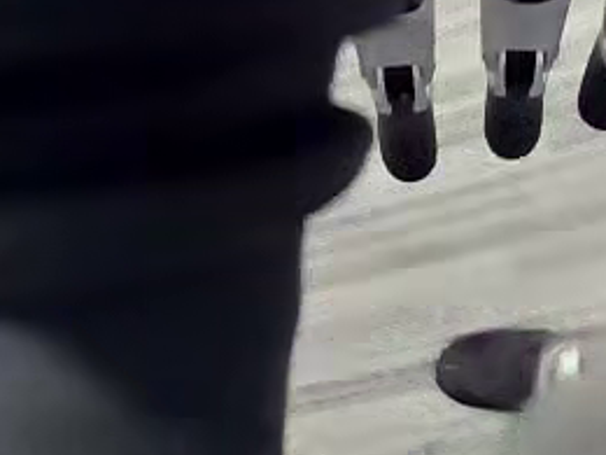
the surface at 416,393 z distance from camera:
62.8 cm
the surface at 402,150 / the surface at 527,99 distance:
3.5 cm
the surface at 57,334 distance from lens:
5.5 cm
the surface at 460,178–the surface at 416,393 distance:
20.9 cm
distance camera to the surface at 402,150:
16.9 cm
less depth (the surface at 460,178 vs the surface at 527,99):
the surface at 527,99
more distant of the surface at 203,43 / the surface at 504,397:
the surface at 504,397
